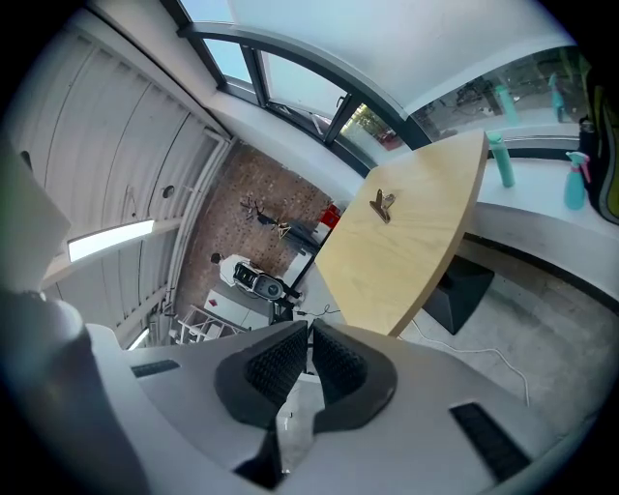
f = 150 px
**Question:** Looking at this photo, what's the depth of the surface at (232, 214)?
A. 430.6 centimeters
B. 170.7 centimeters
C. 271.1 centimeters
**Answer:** C

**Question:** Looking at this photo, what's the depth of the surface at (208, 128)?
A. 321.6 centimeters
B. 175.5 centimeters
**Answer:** B

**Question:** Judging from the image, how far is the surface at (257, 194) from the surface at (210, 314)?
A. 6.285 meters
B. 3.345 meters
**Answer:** B

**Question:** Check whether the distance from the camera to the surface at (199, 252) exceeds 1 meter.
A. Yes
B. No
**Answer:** A

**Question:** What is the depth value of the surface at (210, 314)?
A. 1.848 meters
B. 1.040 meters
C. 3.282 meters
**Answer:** C

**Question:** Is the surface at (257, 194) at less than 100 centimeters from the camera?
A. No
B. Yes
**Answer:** A

